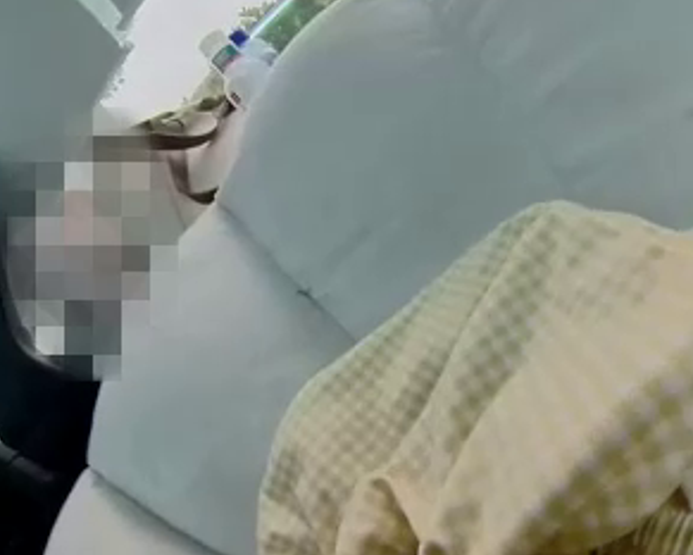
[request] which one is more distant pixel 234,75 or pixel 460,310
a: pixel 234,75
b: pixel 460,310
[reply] a
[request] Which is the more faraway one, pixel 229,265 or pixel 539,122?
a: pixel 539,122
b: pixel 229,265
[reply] b
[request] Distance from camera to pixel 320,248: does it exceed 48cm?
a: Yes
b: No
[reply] b
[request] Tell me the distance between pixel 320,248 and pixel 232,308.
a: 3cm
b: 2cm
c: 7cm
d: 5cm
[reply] c
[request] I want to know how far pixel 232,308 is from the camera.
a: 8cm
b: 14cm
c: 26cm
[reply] c
